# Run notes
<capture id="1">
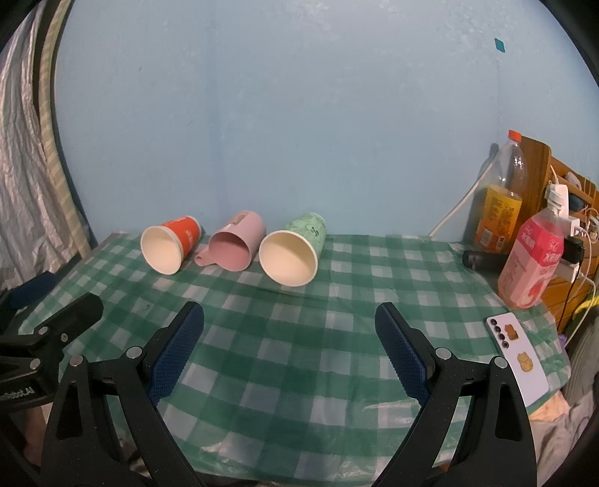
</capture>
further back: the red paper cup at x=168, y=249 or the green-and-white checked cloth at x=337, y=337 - the red paper cup
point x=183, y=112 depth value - 352 millimeters
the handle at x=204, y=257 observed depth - 375 millimeters
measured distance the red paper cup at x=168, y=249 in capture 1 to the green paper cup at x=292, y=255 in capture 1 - 224 millimeters
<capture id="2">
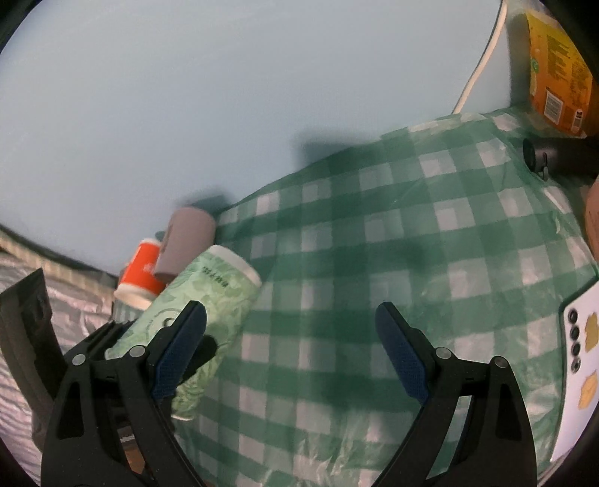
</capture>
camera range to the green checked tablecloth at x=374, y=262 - 194 millimeters
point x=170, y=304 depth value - 152 millimeters
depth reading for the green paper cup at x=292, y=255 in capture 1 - 356 millimeters
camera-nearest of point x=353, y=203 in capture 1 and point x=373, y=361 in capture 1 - point x=373, y=361 in capture 1
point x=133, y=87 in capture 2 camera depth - 147 millimeters
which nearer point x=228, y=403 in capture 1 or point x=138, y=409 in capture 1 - point x=138, y=409 in capture 1
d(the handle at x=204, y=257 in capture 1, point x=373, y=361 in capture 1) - 303 millimeters
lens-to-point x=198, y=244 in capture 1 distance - 445 millimeters
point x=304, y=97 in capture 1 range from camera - 327 millimeters
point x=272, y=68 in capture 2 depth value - 161 millimeters
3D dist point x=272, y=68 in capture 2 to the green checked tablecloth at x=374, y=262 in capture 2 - 195 millimeters
